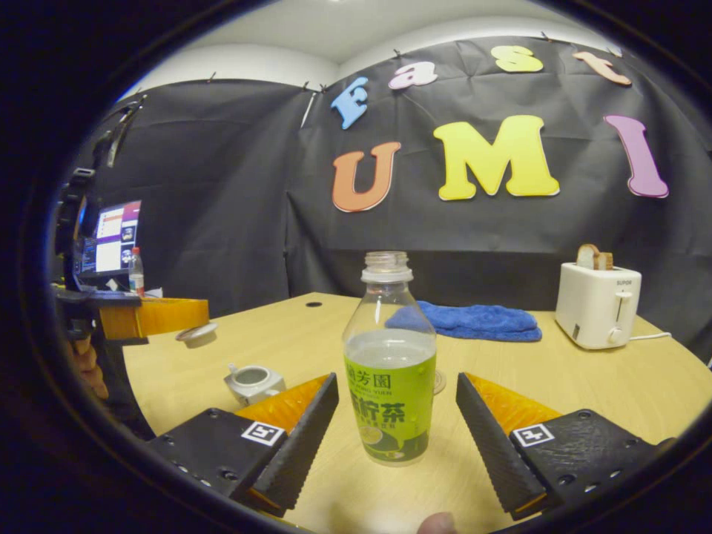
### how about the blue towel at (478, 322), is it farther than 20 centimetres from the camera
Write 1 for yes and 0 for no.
1

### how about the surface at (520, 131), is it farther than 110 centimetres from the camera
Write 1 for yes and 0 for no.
0

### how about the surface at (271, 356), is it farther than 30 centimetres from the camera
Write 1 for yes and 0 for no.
1

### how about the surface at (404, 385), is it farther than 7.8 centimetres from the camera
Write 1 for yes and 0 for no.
1

